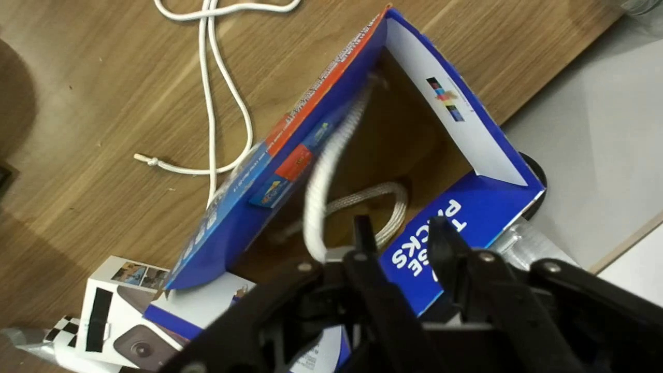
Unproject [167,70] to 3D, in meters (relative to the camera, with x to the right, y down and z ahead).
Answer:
(-0.187, -0.133, 0.428)

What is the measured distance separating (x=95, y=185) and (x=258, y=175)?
0.318 metres

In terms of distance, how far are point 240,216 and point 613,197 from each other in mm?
312

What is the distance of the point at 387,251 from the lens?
34.7 cm

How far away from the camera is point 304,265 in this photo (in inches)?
4.69

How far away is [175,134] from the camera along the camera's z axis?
0.450m

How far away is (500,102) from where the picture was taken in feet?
1.557

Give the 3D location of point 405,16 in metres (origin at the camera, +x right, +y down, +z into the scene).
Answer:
(0.083, -0.198, 0.436)

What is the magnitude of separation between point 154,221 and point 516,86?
19.00 inches

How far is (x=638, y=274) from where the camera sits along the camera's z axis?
0.271 meters

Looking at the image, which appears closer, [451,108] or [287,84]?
[451,108]

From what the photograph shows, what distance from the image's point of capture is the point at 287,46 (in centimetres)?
43.2

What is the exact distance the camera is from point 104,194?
0.462 metres

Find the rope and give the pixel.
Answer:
(320, 181)

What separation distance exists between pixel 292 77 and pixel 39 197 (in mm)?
335

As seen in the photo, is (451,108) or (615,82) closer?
(451,108)

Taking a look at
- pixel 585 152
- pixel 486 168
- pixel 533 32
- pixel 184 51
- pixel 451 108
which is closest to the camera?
pixel 451 108

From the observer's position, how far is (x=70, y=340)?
1.546 feet
